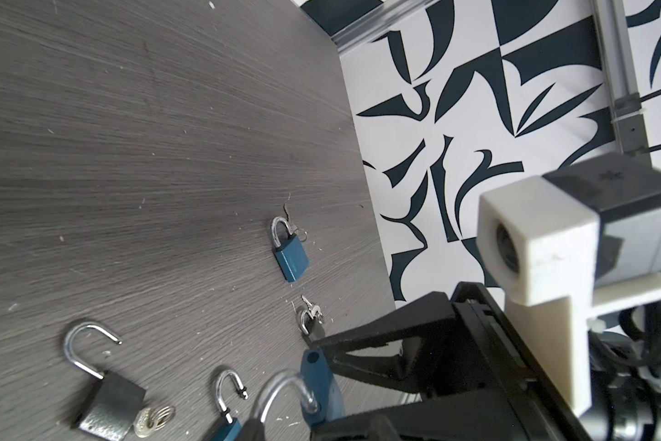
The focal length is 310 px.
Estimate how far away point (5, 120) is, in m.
0.171
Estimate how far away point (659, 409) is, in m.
0.142
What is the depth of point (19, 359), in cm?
16.0
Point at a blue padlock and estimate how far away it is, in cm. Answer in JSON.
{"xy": [291, 256], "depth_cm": 36.2}
